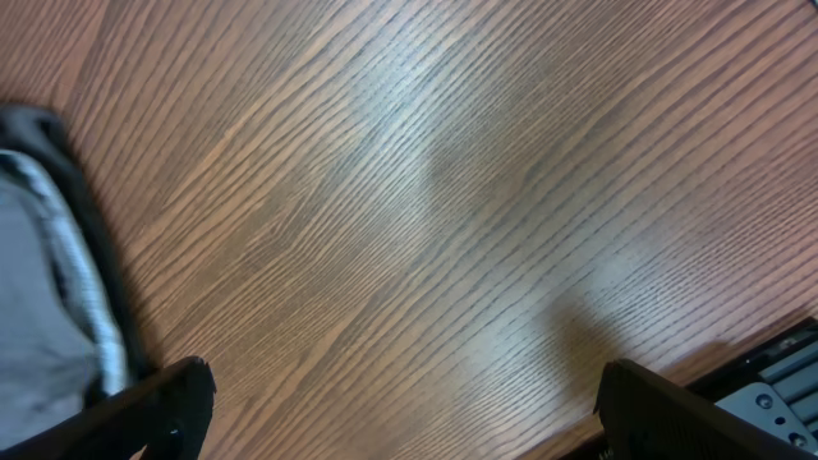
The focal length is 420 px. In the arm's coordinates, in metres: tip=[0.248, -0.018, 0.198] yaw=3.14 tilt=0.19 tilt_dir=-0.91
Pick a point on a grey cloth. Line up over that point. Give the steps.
Grey cloth: at (49, 352)
Where the gripper would land: (441, 196)
Offset right in the picture ~ -0.355 m
Offset up in the picture ~ -0.157 m
Picture right, in the arm's axes = (cos(yaw), sin(yaw)) = (cos(3.14), sin(3.14)) = (-1.000, 0.002)
Picture up, in the arm's axes = (-sin(yaw), cos(yaw)) = (-0.002, -1.000)
Move = offset right * picture right + offset up * picture up = -0.355 * (-1.000, 0.002) + (-0.157) * (-0.002, -1.000) = (0.355, 0.156) m
Goal = tip + move = (0.248, -0.018) + (0.355, 0.156) = (0.603, 0.138) m
Distance to move = sqrt(0.355**2 + 0.156**2) = 0.388 m
Lined up before the move (within 0.02 m)? 0.388 >= 0.02, so no
